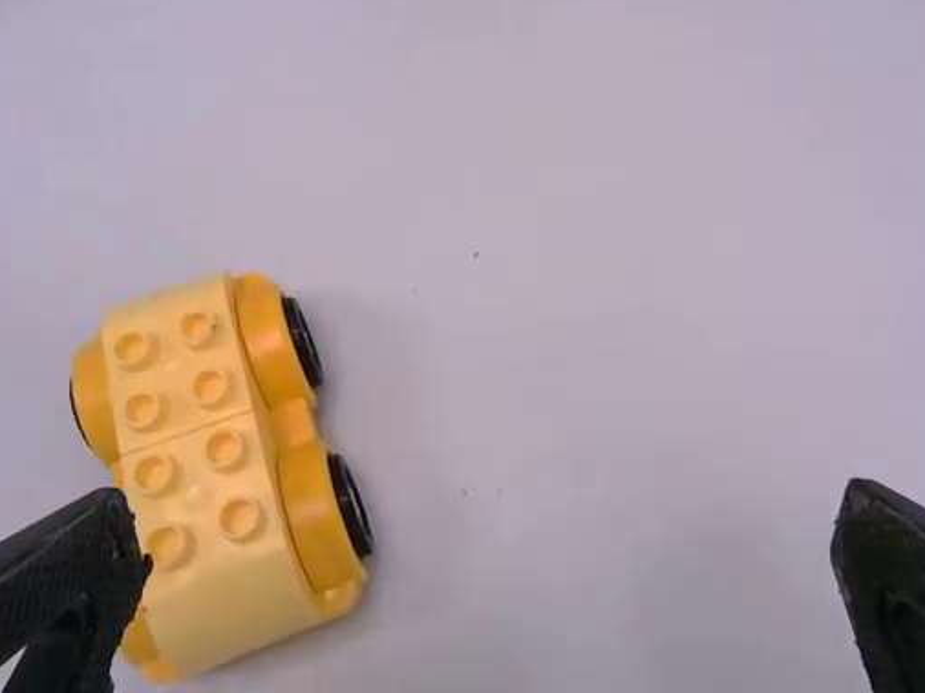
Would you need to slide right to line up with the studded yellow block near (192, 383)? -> No.
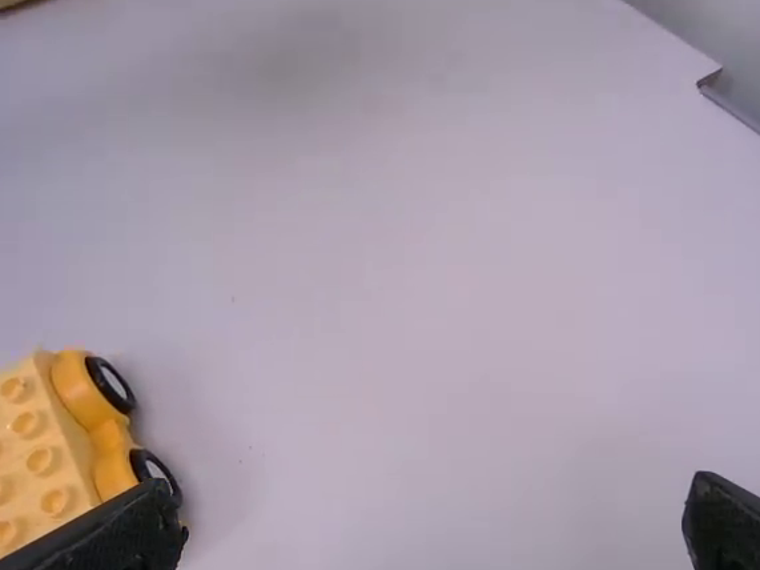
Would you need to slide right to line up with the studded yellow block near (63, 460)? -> No.
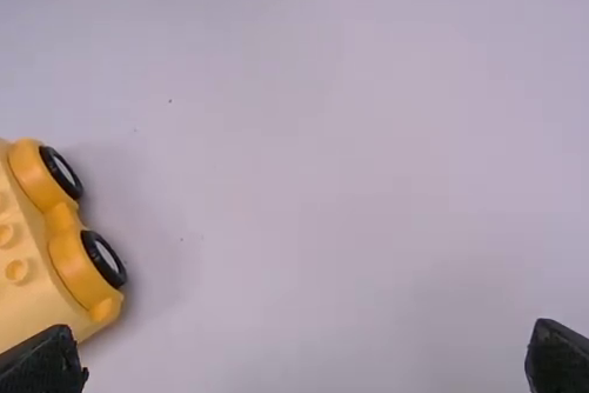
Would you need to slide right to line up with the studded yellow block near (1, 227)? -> No.
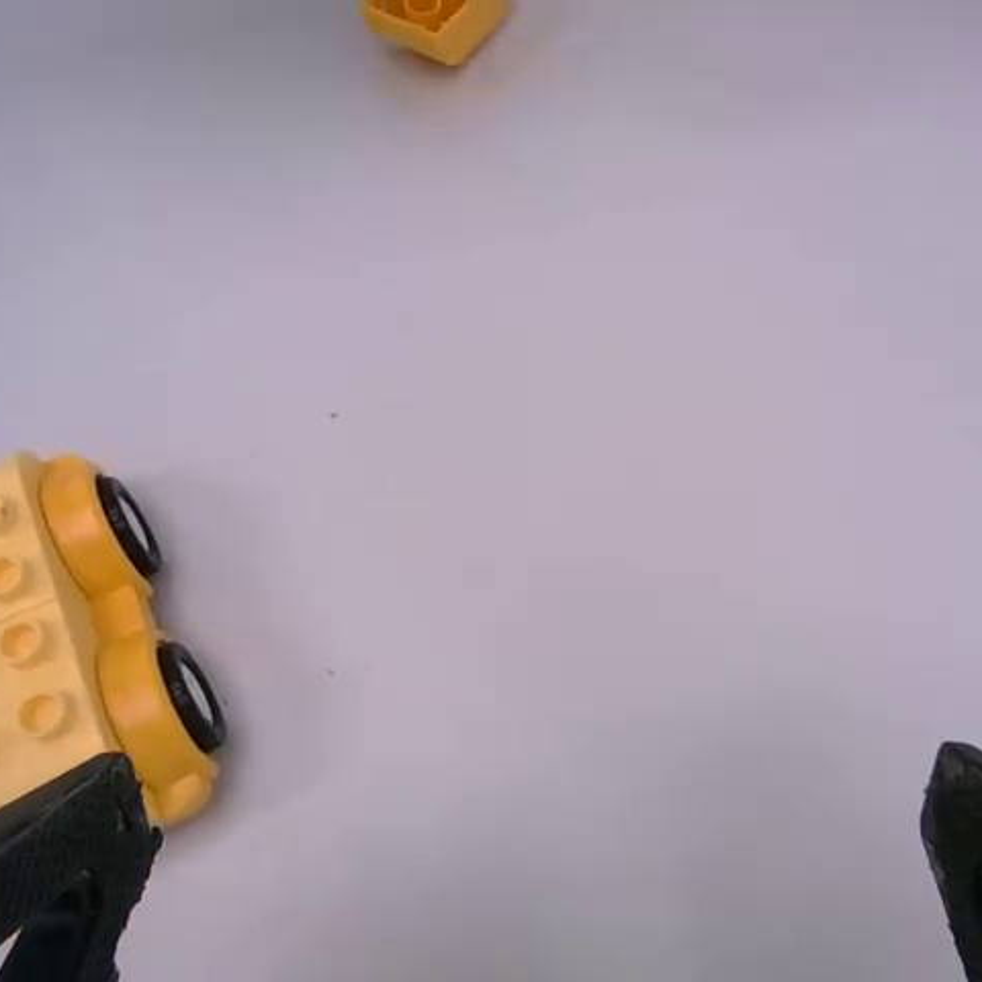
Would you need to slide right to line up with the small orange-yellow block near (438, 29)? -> No.
